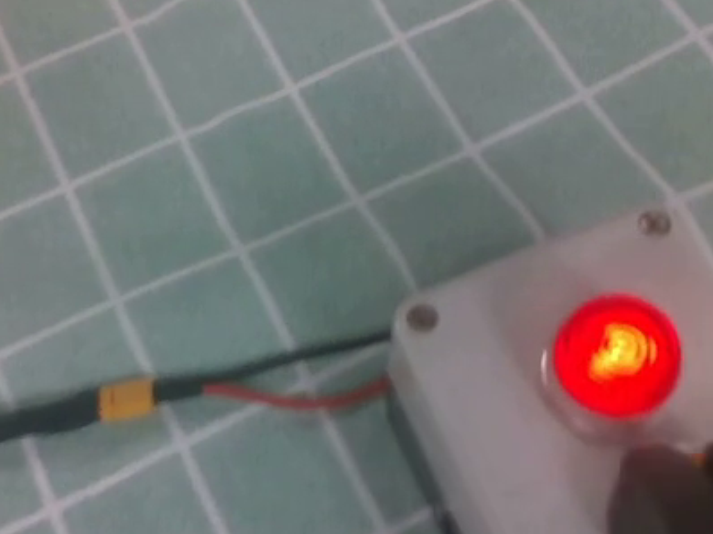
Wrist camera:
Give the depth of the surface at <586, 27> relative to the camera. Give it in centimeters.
~36.8 cm.
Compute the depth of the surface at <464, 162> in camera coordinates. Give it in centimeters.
~34.5 cm.
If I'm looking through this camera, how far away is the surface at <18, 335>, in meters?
~0.318 m.
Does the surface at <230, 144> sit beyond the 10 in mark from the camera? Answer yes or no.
Yes.
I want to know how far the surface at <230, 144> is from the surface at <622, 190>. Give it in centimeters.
~12.2 cm.
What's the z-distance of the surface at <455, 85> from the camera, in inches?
~14.1 in.
